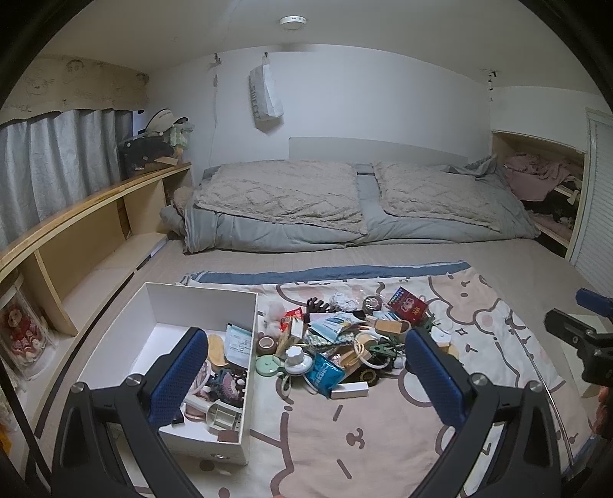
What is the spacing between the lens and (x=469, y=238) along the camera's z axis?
90.6 centimetres

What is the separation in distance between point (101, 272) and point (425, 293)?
111.0 centimetres

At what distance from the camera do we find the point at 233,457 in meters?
0.22

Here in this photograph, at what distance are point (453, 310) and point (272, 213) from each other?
2.327 ft

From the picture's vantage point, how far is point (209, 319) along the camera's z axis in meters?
0.48

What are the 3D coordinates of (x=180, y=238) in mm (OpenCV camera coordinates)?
(-562, -108, 965)

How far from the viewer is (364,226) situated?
91.4cm

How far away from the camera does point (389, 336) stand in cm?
43.9

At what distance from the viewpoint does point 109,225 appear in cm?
78.2

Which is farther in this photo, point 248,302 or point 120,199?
point 120,199

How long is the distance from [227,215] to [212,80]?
834mm

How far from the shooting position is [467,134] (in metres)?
1.10

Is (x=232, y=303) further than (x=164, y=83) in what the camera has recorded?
No

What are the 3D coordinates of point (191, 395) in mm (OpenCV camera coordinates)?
(-182, 216, 305)

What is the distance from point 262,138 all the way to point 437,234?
0.99m

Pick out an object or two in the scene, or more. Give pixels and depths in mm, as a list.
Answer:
- white cardboard box [161, 303]: 456 mm
- blue crinkly snack bag [324, 374]: 364 mm

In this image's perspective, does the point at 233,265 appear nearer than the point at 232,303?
No

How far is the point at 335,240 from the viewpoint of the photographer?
0.90 m
